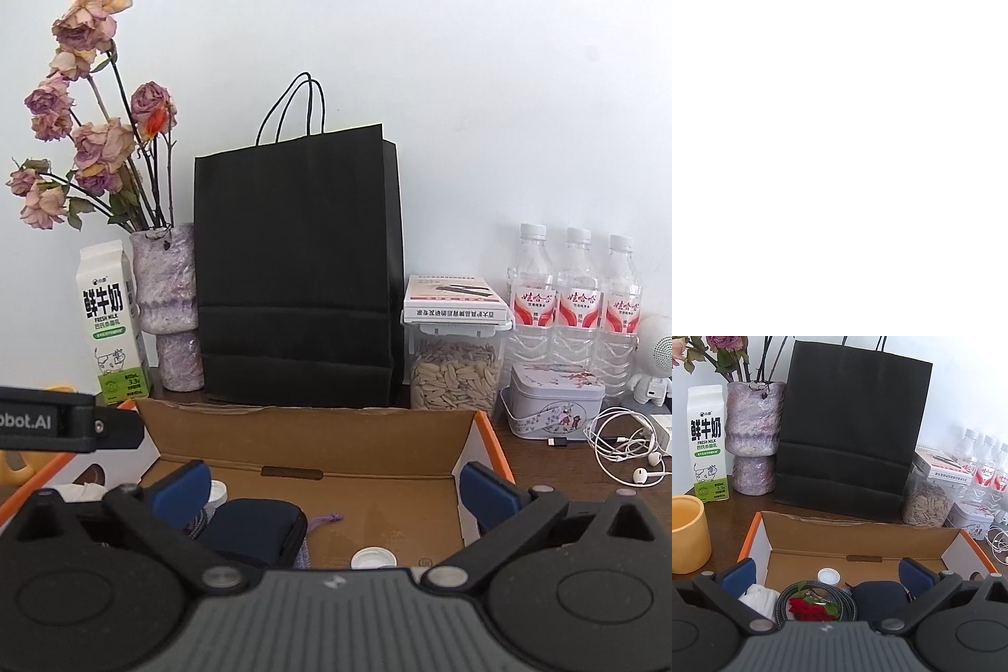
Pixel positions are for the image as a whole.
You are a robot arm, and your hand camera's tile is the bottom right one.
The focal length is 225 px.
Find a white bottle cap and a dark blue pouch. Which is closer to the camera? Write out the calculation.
White bottle cap: pixel (828, 576), depth: about 29.5 cm
Dark blue pouch: pixel (877, 600), depth: about 23.8 cm
Depths: 23.8 < 29.5
Answer: dark blue pouch
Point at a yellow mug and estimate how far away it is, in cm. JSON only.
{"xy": [677, 535], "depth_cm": 22.9}
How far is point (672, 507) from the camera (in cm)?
28.4
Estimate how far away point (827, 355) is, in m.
0.34
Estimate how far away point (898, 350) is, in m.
0.39
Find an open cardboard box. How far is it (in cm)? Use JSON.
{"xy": [859, 537], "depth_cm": 32.8}
